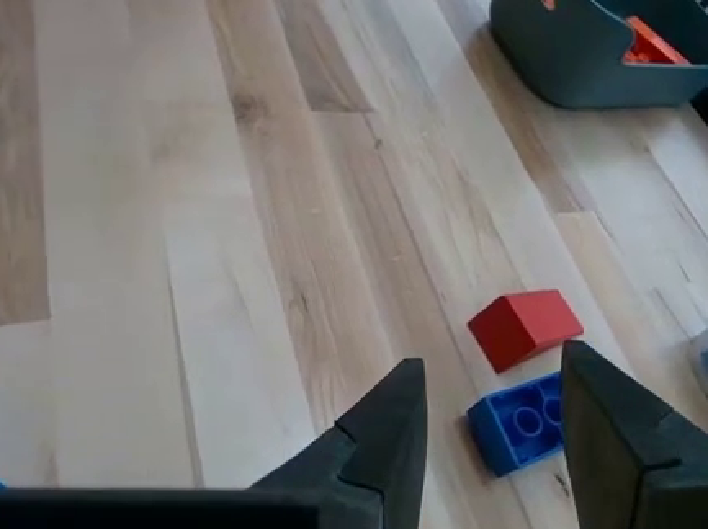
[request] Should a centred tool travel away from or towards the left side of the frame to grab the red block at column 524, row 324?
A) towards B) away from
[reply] B)
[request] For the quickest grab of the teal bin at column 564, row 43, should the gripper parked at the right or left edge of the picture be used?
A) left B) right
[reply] B)
